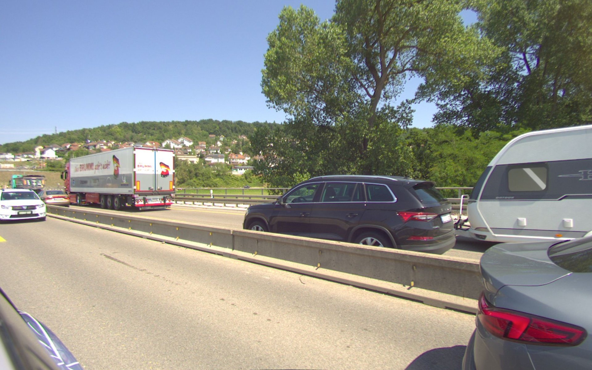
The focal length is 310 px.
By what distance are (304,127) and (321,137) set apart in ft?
14.6

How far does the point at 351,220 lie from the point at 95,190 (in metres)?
23.4

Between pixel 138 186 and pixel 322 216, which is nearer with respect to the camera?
pixel 322 216

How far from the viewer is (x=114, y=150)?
65.5 ft

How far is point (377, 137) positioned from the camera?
26.0 metres

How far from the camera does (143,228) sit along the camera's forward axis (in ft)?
29.9

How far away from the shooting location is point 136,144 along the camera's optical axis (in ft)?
59.1

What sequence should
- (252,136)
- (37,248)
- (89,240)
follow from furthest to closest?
(252,136) → (89,240) → (37,248)

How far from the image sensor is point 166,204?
19.5m

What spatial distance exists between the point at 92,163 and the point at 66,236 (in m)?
15.6

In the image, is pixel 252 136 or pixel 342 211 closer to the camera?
pixel 342 211

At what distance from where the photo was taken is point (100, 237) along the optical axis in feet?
31.0

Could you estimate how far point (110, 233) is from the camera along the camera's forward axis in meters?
10.3

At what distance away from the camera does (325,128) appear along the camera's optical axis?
32.3 metres

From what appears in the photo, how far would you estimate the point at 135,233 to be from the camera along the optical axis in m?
9.42

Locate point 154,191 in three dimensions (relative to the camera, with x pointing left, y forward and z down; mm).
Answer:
(8451, 18958, 438)

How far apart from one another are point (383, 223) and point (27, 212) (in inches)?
681

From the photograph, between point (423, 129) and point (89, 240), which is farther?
point (423, 129)

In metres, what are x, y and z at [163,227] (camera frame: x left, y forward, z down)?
(3.50, 8.40, 1.15)

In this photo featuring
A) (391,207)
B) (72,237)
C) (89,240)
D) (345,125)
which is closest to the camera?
(391,207)

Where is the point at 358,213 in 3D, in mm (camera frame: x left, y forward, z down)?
(-1139, 5209, 487)

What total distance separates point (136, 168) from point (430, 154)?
2511 cm

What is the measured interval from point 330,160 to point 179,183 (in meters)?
15.8
